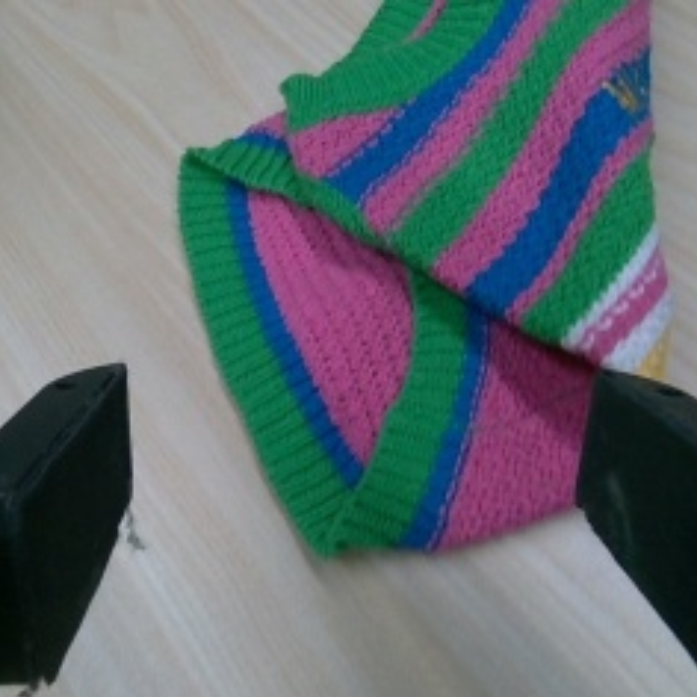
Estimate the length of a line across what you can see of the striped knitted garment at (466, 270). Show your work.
Physical span ≈ 13.3 cm
Edges: (195, 290), (660, 257)
Span in pixels = √((660 − 195)² + (290 − 257)²) = 466 px
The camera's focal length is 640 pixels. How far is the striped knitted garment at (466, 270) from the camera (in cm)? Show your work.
Distance from the camera = focal length × physical span / span in pixels = 640 × 13.3 / 466 = 18.3 cm
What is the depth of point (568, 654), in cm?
15.5
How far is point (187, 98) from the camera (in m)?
0.247
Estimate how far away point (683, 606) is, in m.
0.074
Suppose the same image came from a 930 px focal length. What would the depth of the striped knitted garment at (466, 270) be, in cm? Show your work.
Distance from the camera = focal length × physical span / span in pixels = 930 × 13.3 / 466 = 26.5 cm
